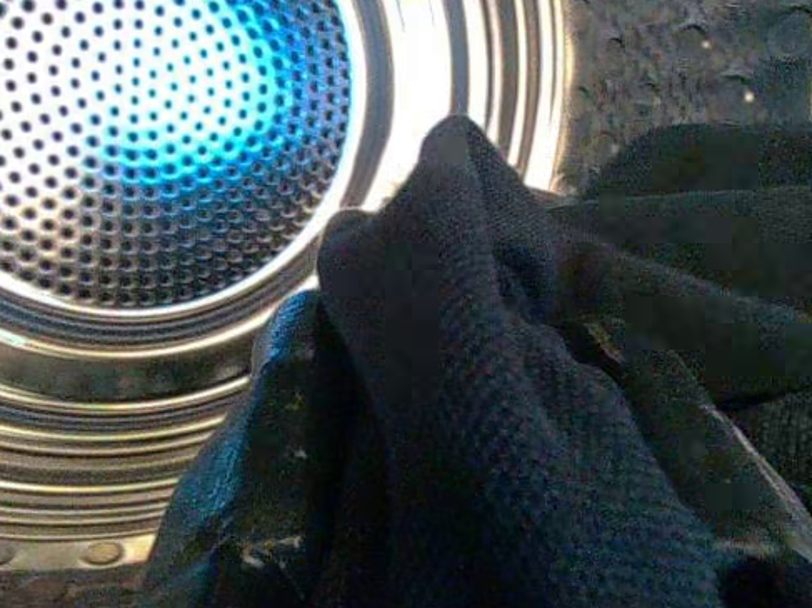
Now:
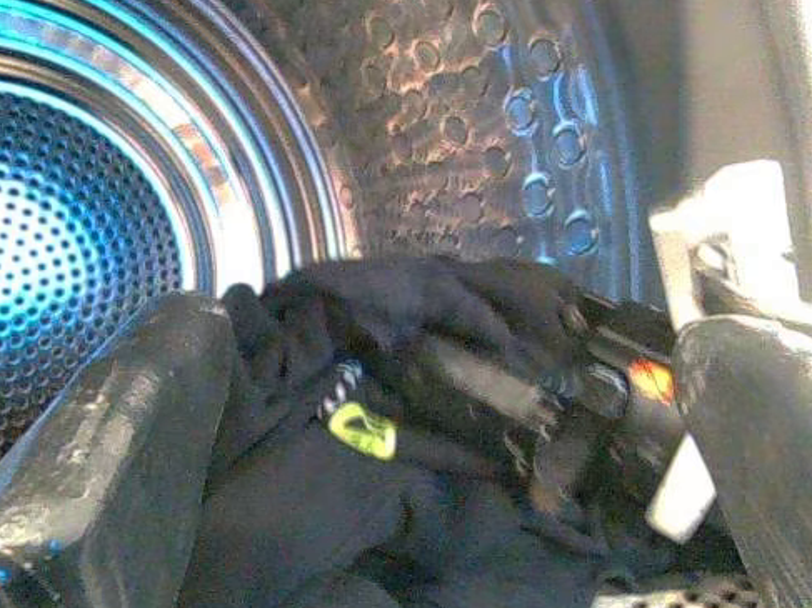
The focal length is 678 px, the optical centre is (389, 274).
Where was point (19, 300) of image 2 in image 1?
[167, 102]
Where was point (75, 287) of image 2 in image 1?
[228, 82]
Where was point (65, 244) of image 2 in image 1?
[210, 27]
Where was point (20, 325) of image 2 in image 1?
[173, 132]
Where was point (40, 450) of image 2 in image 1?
on the gripper
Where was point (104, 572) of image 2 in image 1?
on the gripper
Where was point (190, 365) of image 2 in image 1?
on the gripper
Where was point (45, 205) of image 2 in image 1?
out of view
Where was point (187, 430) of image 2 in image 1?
on the gripper
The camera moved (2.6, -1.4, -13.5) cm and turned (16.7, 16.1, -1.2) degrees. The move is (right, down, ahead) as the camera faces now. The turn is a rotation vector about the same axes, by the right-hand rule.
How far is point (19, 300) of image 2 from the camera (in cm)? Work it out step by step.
Same point in image 1: (167, 102)
Lens distortion: small
Corrected for the turn = (167, 102) rotated by (-16.7, -16.1, 1.2) degrees = (-58, 287)
Disparity in x = -58 − 19 = -77 px
Pixels from centre = -58 − 389 = -447 px
Depth = (focal length × move right − pixels from centre × move ahead) / disparity = (678 × 2.6 − (-447) × (-13.5)) / (-77) = (1762.8 − 6034.5) / (-77) = -4271.7 / (-77) = 55.5 cm
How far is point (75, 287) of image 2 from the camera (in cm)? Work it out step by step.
Same point in image 1: (228, 82)
Lens distortion: small
Corrected for the turn = (228, 82) rotated by (-16.7, -16.1, 1.2) degrees = (19, 270)
Disparity in x = 19 − 75 = -56 px
Pixels from centre = 19 − 389 = -370 px
Depth = (focal length × move right − pixels from centre × move ahead) / disparity = (678 × 2.6 − (-370) × (-13.5)) / (-56) = (1762.8 − 4995) / (-56) = -3232.2 / (-56) = 57.7 cm
